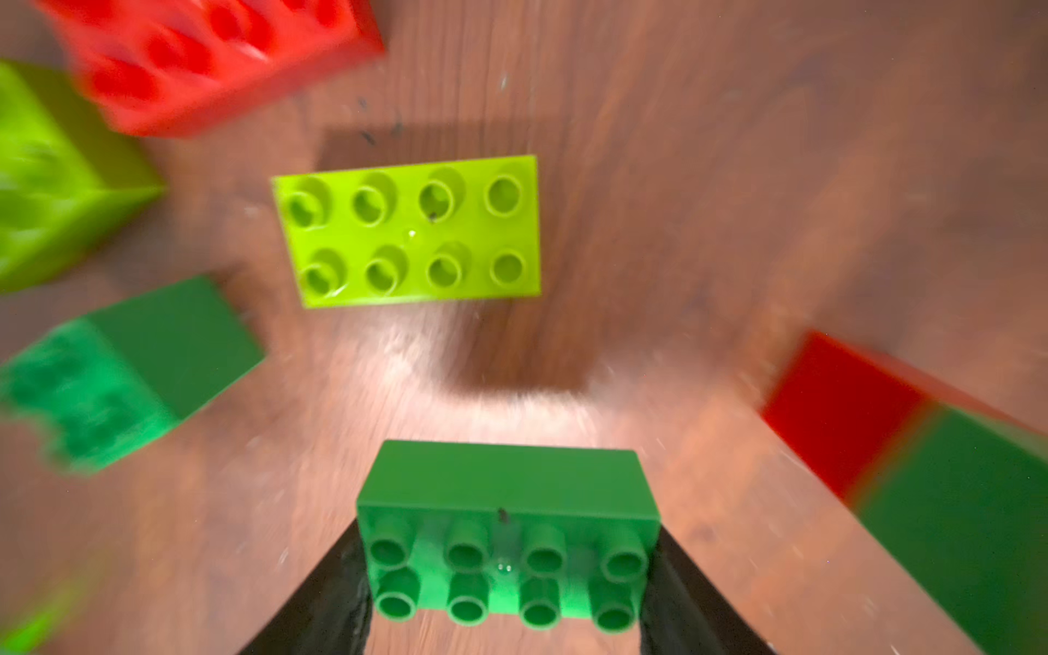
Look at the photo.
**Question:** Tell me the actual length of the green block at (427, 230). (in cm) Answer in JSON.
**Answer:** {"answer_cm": 6.3}

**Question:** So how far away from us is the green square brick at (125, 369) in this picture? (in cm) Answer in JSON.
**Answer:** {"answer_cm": 8.9}

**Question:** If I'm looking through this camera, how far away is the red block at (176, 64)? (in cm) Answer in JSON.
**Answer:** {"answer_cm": 8.5}

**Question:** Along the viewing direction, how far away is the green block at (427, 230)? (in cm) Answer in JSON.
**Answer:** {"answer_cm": 9.1}

